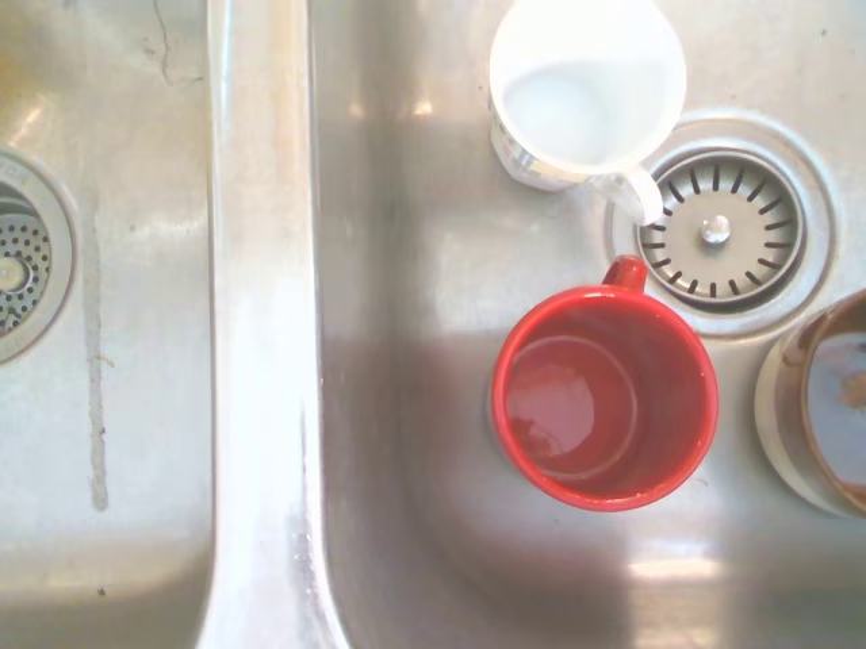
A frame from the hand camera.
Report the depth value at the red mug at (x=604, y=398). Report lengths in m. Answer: 0.422 m
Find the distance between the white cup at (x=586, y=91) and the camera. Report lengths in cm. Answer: 41.6 cm
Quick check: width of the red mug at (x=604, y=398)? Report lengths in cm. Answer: 9.4 cm
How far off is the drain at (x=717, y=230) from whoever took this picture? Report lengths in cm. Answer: 43.4 cm
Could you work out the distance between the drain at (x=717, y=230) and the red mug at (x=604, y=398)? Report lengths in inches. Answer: 4.3 in
